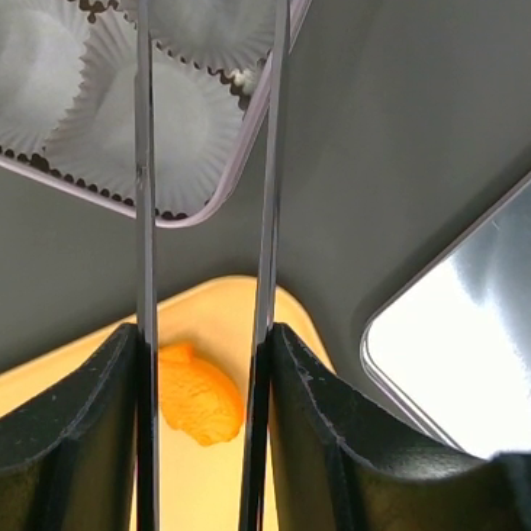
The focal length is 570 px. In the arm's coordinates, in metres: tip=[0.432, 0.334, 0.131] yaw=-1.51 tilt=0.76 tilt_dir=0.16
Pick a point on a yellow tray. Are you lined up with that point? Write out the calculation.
Yellow tray: at (212, 315)
Where the gripper would land, going straight down: (230, 276)
Offset right in the picture ≈ -0.008 m
Offset up in the picture ≈ -0.019 m
Picture right, in the arm's axes = (cos(yaw), sin(yaw)) = (cos(-1.51), sin(-1.51)) = (0.061, -0.998)
Picture up, in the arm's axes = (-sin(yaw), cos(yaw)) = (0.998, 0.061)
Move = offset right · picture right + offset up · picture up = -0.008 · (0.061, -0.998) + (-0.019) · (0.998, 0.061) = (-0.019, 0.007) m
Target = tip + move = (0.432, 0.334) + (-0.019, 0.007) = (0.413, 0.341) m
Distance to move = √((-0.019)² + 0.007²) = 0.02025 m
Lined up (within 0.02 m)? 0.02025 ≥ 0.02, so no
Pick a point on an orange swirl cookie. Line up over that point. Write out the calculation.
Orange swirl cookie: at (199, 399)
Where the gripper would land, going straight down: (230, 276)
Offset right in the picture ≈ -0.012 m
Offset up in the picture ≈ -0.053 m
Picture right, in the arm's axes = (cos(yaw), sin(yaw)) = (cos(-1.51), sin(-1.51)) = (0.061, -0.998)
Picture up, in the arm's axes = (-sin(yaw), cos(yaw)) = (0.998, 0.061)
Move = offset right · picture right + offset up · picture up = -0.012 · (0.061, -0.998) + (-0.053) · (0.998, 0.061) = (-0.054, 0.009) m
Target = tip + move = (0.432, 0.334) + (-0.054, 0.009) = (0.378, 0.343) m
Distance to move = √((-0.054)² + 0.009²) = 0.055 m
Lined up before the move (within 0.02 m)? 0.055 ≥ 0.02, so no
